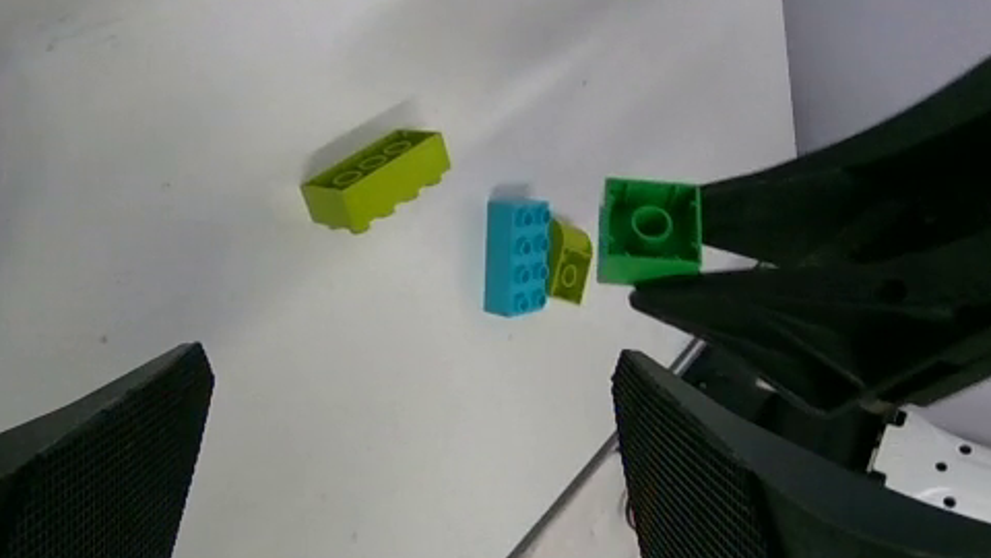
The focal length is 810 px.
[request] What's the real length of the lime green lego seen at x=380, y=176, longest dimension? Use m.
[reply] 0.07 m end to end.
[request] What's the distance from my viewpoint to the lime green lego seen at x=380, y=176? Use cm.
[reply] Around 35 cm.
